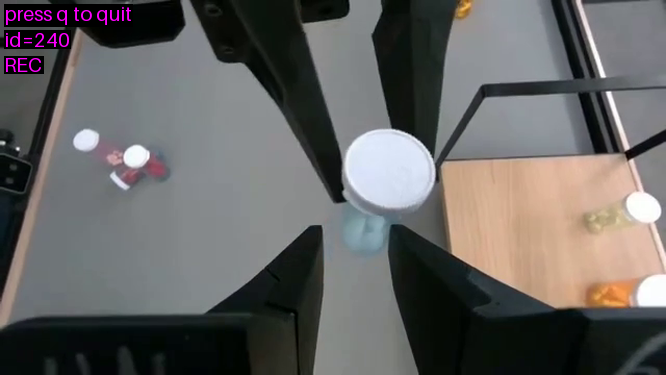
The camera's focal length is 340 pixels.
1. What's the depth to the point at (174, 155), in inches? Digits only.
17.6
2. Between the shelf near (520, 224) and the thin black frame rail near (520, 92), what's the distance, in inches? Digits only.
6.2
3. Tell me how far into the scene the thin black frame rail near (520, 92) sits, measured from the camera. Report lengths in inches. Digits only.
9.4
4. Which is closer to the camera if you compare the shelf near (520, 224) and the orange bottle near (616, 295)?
orange bottle
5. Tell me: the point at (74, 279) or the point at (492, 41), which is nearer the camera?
point at (74, 279)
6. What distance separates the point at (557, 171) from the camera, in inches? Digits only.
14.0
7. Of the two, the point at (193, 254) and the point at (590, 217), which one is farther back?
point at (193, 254)
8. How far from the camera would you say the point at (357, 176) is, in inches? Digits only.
3.6
